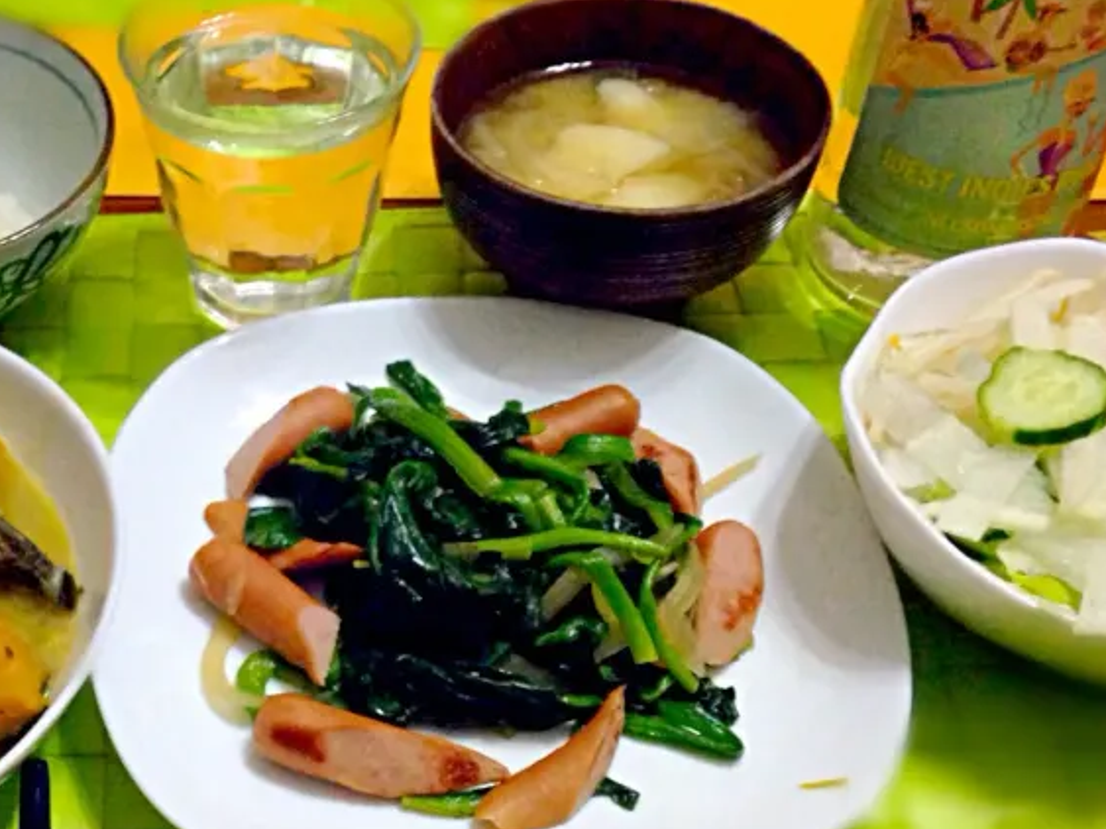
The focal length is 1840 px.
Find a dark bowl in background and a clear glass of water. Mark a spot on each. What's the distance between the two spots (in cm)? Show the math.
Dark bowl in background: pixel (613, 234), depth ~ 47.0 cm
Clear glass of water: pixel (272, 122), depth ~ 50.8 cm
Difference across the image ~ 9.5 cm
Depth difference = 50.8 - 47.0 = 3.8 cm
Straight-line distance = sqrt(difference across the image**2 + depth difference**2) = sqrt(9.5**2 + 3.8**2) = 10.2 cm
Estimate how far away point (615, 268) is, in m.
0.479
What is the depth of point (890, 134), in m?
0.488
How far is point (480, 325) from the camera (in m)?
0.503
